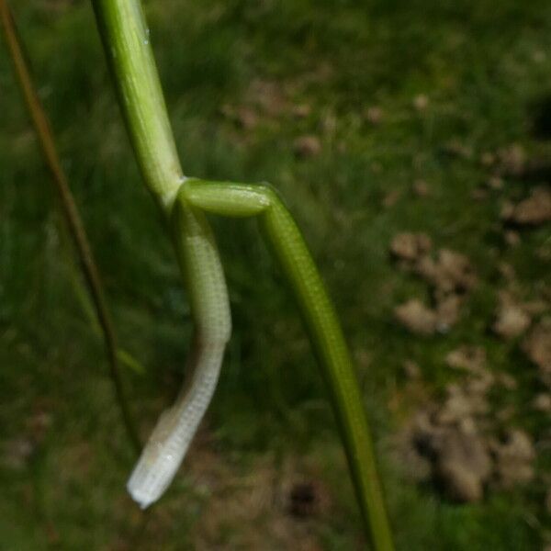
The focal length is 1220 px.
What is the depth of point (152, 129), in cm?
9.7
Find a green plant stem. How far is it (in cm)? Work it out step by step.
Pixel: (315, 326)
Edge pixels: (246, 185), (392, 546)
Apparent size = √((392 - 246)² + (546 - 185)²) = 389 px
Actual size ≈ 3.1 cm
Distance from the camera = focal length · actual size / apparent size = 1220 · 3.1 / 389 = 9.7 cm
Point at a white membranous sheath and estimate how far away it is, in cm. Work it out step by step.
Pixel: (198, 356)
Edge pixels: (151, 502), (201, 219)
Apparent size = √((201 - 151)² + (502 - 219)²) = 287 px
Actual size ≈ 2.5 cm
Distance from the camera = focal length · actual size / apparent size = 1220 · 2.5 / 287 = 10.6 cm
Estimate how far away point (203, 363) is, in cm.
10.6
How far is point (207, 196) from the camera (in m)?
0.10
